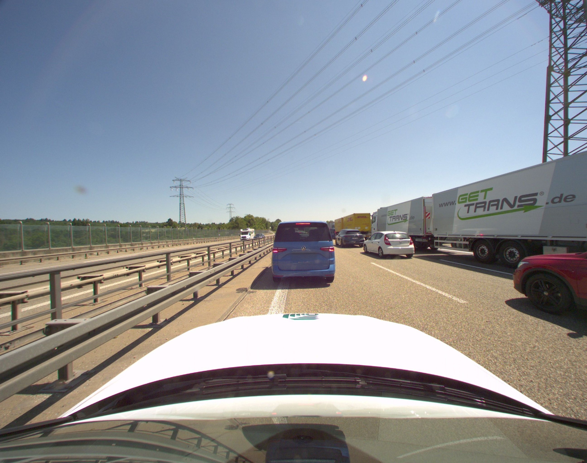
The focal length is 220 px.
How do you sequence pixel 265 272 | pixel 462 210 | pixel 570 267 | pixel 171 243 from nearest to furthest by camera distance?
pixel 570 267, pixel 265 272, pixel 462 210, pixel 171 243

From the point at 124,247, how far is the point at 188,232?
17.5 metres

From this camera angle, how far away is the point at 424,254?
1309 cm

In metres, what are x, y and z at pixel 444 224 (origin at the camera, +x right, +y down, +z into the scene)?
(8.07, -0.30, 12.07)

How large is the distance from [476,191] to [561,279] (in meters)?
7.59

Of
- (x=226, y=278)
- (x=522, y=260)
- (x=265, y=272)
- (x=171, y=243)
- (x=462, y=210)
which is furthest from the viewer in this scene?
(x=171, y=243)

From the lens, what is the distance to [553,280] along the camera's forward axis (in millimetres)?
3862

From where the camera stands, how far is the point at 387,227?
20.0m

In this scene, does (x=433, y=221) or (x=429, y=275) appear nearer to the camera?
(x=429, y=275)

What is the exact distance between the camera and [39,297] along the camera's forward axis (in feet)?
12.1

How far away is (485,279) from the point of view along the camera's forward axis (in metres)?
6.67

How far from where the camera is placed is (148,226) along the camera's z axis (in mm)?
35018

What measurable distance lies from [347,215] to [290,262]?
106 ft

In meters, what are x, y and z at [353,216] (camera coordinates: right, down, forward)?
(8.32, -1.97, 32.76)

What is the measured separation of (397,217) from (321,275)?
14002 millimetres

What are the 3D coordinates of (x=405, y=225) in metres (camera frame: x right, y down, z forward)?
(8.14, -0.39, 16.58)

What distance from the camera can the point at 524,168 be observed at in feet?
25.5

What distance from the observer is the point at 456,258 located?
11127mm

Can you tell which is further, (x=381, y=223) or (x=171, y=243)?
(x=171, y=243)

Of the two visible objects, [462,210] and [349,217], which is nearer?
[462,210]

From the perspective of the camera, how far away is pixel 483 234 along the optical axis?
958 cm

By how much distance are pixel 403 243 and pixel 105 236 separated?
108 feet

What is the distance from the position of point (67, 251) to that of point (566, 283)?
1324 inches
